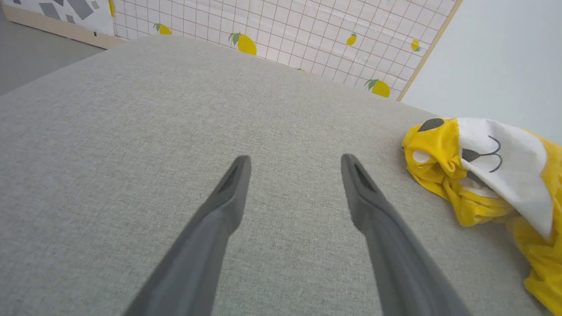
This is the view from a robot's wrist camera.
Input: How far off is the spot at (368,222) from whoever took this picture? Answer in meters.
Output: Depth: 0.08 m.
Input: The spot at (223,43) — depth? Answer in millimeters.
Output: Roughly 901 mm from the viewpoint.
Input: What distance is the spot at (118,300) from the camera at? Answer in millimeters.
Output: It's about 139 mm away.
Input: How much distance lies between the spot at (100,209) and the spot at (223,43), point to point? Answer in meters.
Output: I'd say 0.89 m.
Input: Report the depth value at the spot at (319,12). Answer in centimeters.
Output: 79 cm, roughly.
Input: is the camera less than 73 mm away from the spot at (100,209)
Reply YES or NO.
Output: NO
